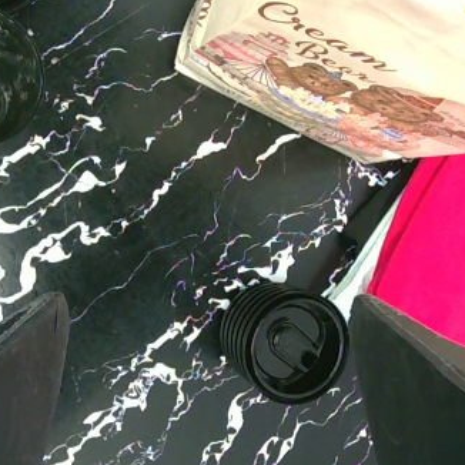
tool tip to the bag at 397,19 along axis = 17 centimeters
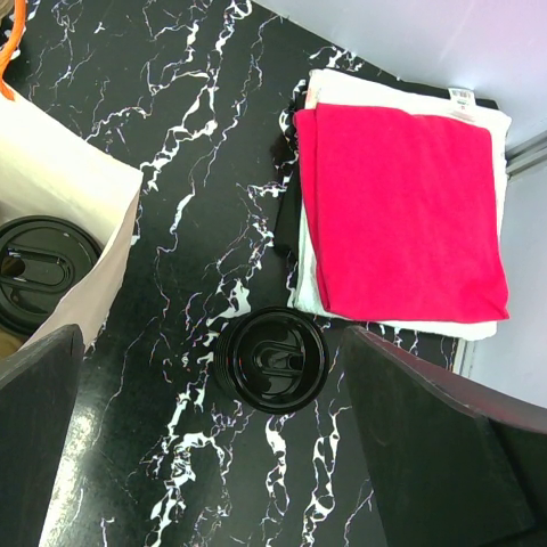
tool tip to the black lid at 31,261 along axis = 12 centimeters
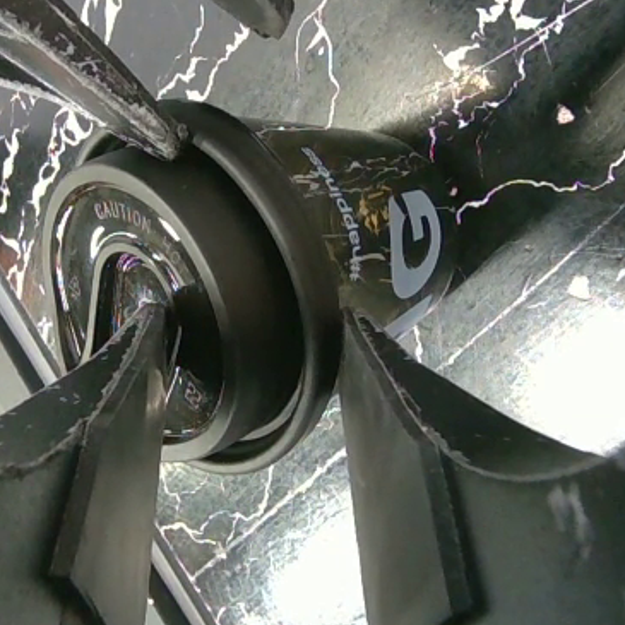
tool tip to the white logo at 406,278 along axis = 2 centimeters
